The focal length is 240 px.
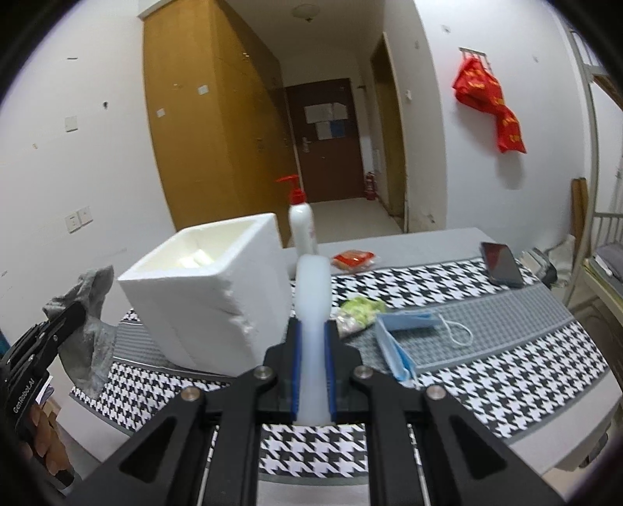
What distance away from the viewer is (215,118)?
46.57 inches

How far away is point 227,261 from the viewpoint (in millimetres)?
214

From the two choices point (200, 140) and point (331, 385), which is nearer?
point (331, 385)

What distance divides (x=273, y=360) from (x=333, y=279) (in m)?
0.376

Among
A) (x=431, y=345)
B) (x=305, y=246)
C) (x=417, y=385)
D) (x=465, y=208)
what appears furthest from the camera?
(x=465, y=208)

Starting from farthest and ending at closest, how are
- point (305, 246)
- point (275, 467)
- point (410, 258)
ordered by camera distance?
1. point (410, 258)
2. point (305, 246)
3. point (275, 467)

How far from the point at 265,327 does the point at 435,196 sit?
1.510m

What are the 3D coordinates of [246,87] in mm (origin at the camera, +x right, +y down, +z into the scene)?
(-551, -1487, 1536)

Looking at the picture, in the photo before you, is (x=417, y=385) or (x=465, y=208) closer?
(x=417, y=385)

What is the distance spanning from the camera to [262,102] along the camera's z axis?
196.2 cm

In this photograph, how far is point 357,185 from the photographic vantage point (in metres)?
3.775

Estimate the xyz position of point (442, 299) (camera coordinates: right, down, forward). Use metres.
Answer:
(0.214, 0.057, 0.347)

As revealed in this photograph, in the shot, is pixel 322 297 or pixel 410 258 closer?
pixel 322 297

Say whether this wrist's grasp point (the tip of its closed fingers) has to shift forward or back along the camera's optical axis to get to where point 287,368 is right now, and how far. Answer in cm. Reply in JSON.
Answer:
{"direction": "back", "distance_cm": 4.6}

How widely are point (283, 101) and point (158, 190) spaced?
8.647ft

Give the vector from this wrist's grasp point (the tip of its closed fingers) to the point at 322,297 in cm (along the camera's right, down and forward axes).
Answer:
(0.5, -1.8, 0.7)

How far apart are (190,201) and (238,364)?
1.529m

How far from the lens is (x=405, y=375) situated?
0.746 ft

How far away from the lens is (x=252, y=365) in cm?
25.7

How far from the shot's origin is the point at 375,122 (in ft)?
8.820

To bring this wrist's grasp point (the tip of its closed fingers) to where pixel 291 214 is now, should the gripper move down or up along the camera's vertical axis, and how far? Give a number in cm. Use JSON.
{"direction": "up", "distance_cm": 12.6}

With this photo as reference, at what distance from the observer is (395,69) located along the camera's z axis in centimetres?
140.9

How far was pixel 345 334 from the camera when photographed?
312 millimetres

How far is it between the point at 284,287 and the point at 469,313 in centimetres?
29.3

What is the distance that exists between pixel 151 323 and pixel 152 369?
11.7cm

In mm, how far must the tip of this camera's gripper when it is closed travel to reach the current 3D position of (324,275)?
39

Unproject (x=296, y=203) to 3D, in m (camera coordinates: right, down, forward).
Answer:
(-0.027, -0.110, 0.416)
